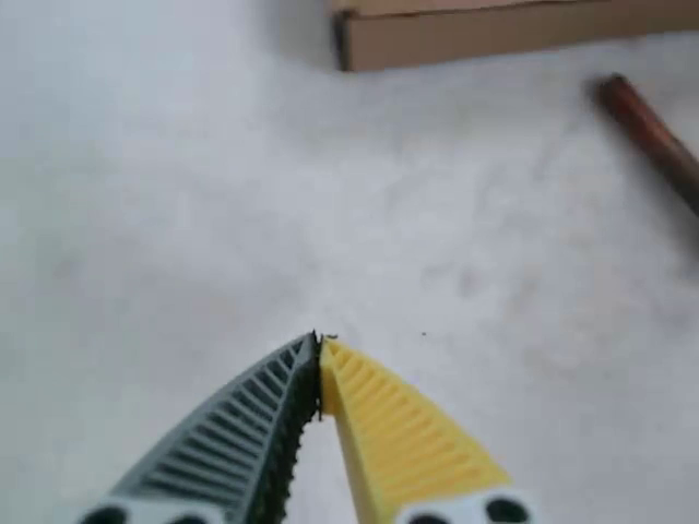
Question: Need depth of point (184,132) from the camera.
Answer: 0.178 m

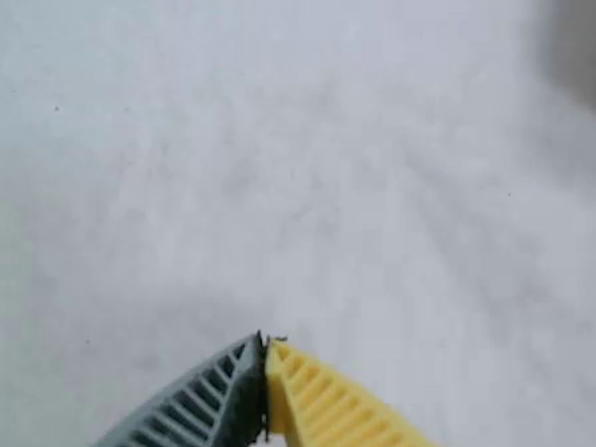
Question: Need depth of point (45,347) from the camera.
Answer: 0.174 m

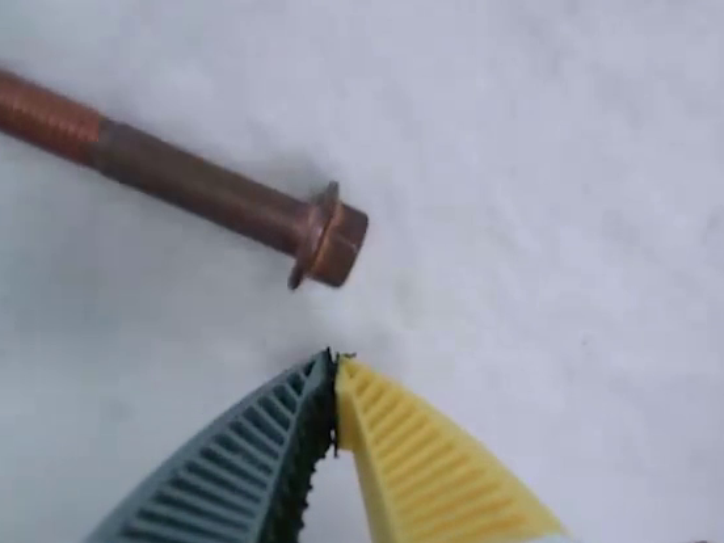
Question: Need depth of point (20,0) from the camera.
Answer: 0.101 m

